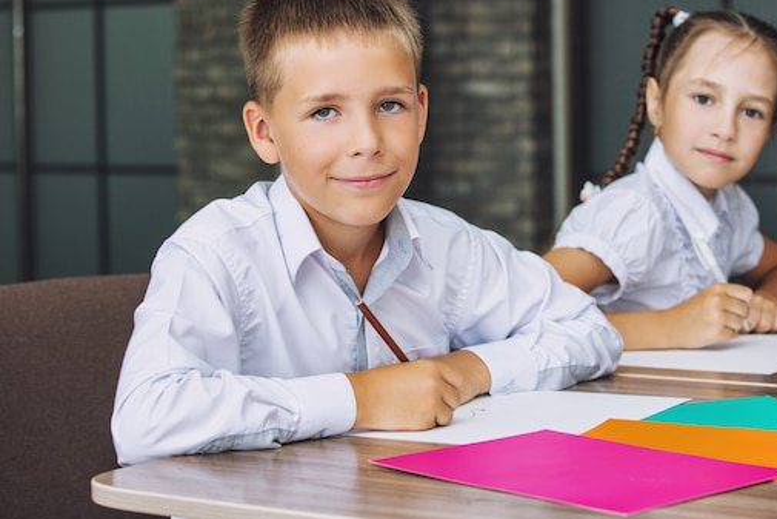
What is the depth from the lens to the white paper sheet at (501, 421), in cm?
169.4
